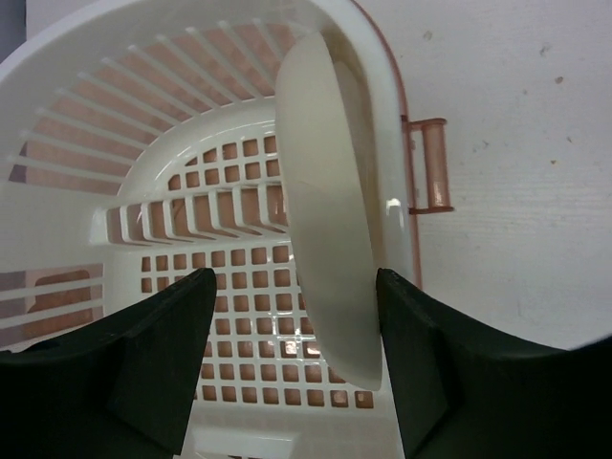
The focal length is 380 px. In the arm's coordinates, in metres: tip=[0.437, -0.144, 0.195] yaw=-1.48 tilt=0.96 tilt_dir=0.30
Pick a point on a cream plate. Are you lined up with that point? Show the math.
Cream plate: at (331, 220)
Going straight down, the gripper lands at: (293, 275)
Gap right in the picture ~ 0.016 m
Gap up in the picture ~ 0.022 m
Picture right, in the arm's axes = (cos(yaw), sin(yaw)) = (cos(-1.48), sin(-1.48)) = (0.091, -0.996)
Picture up, in the arm's axes = (-sin(yaw), cos(yaw)) = (0.996, 0.091)
Move = gap right * picture right + gap up * picture up = 0.016 * (0.091, -0.996) + 0.022 * (0.996, 0.091) = (0.023, -0.014) m
New position = tip + move = (0.437, -0.144) + (0.023, -0.014) = (0.460, -0.158) m
Length of the move = sqrt(0.023**2 + (-0.014)**2) = 0.027 m
Lined up (within 0.02 m)? 0.027 >= 0.02, so no
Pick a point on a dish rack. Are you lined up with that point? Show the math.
Dish rack: at (143, 104)
Going straight down, the gripper lands at: (293, 275)
Gap right in the picture ~ -0.159 m
Gap up in the picture ~ 0.126 m
Picture right, in the arm's axes = (cos(yaw), sin(yaw)) = (cos(-1.48), sin(-1.48)) = (0.091, -0.996)
Picture up, in the arm's axes = (-sin(yaw), cos(yaw)) = (0.996, 0.091)
Move = gap right * picture right + gap up * picture up = -0.159 * (0.091, -0.996) + 0.126 * (0.996, 0.091) = (0.111, 0.170) m
New position = tip + move = (0.437, -0.144) + (0.111, 0.170) = (0.548, 0.026) m
Length of the move = sqrt(0.111**2 + 0.170**2) = 0.203 m
Lined up (within 0.02 m)? 0.203 >= 0.02, so no
